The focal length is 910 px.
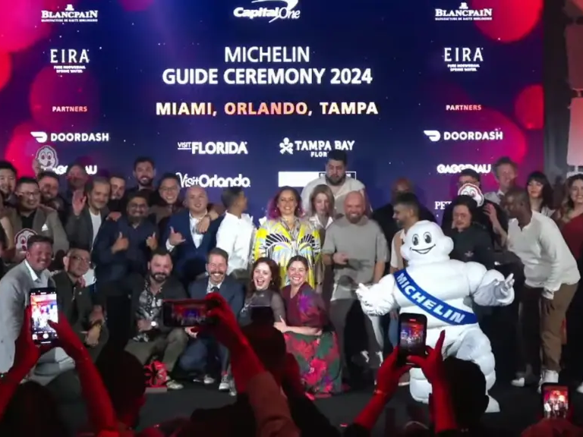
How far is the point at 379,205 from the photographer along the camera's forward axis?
7.79 meters

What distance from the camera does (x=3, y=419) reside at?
8.66ft

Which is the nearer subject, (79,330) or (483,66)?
(79,330)

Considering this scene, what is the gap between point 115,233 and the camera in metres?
6.72

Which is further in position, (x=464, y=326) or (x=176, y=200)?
(x=176, y=200)

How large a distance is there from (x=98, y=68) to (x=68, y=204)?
1356mm

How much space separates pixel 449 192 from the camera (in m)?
7.86

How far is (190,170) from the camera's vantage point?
7.81 m

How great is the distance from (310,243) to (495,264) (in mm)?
1356

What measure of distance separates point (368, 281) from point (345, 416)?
50.6 inches

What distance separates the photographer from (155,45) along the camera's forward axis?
7841 mm

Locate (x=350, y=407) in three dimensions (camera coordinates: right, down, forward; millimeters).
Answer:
(379, 1223, 5888)

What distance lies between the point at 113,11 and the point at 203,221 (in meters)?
2.23

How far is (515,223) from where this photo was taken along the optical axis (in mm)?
6659

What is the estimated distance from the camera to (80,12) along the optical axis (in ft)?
25.5

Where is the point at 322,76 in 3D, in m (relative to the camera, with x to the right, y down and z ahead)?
(0.27, -1.23, 7.90)

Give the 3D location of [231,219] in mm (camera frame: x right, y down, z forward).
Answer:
(-460, 9, 6917)

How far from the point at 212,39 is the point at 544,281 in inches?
136

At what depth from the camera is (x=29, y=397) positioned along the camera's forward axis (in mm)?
2702

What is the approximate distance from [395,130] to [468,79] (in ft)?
2.49

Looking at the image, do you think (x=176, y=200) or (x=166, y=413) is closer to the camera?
(x=166, y=413)
